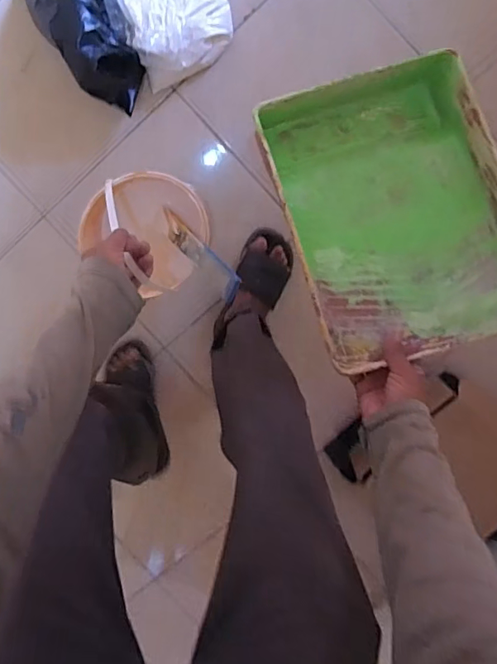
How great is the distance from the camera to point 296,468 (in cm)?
62.4

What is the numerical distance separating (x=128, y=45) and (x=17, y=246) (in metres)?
0.515

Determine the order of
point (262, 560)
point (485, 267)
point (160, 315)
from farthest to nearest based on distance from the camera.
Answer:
point (160, 315) > point (485, 267) > point (262, 560)

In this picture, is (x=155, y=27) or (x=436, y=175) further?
(x=155, y=27)

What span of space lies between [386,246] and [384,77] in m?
0.223

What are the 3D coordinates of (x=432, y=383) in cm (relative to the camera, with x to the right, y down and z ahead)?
(35.5, 8.4, 111.0)

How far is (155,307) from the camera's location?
112.0cm

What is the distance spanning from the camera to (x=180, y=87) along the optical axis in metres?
0.957

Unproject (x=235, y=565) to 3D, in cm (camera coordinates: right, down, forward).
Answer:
(-2.3, 24.0, 60.3)

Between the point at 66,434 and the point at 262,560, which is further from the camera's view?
the point at 262,560

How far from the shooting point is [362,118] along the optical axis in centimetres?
71.2

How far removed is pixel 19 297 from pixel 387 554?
2.912 ft

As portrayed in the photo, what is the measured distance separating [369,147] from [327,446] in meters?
0.714

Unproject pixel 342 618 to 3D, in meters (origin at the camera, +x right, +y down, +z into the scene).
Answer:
(0.082, 0.267, 0.575)

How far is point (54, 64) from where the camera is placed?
2.935 feet

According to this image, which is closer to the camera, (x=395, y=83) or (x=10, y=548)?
(x=10, y=548)

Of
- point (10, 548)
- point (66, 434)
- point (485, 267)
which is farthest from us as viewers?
point (485, 267)

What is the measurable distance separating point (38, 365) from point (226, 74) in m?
0.812

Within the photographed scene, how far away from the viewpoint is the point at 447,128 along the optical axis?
0.686m

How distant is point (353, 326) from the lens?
0.663 metres

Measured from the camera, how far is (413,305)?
66.2cm

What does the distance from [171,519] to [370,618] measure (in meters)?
0.831

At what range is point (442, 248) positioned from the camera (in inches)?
26.78
